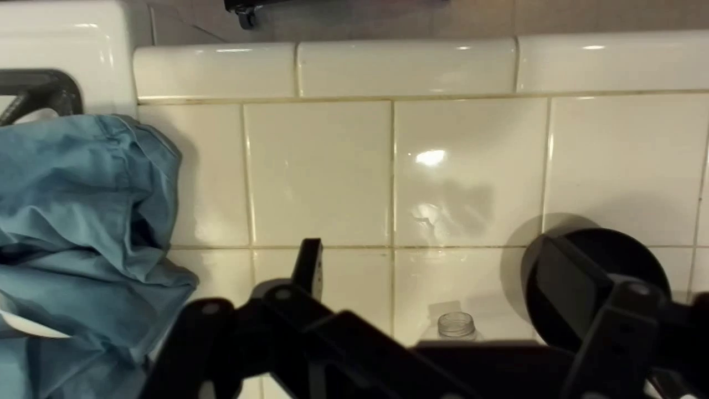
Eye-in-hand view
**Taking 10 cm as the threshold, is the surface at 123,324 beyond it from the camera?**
yes

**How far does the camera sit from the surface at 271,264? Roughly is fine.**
33 cm from the camera.

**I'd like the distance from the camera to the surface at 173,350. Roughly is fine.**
It's roughly 9 cm from the lens.

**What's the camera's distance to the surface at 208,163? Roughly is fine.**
It's 32 cm away.

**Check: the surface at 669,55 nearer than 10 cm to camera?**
no

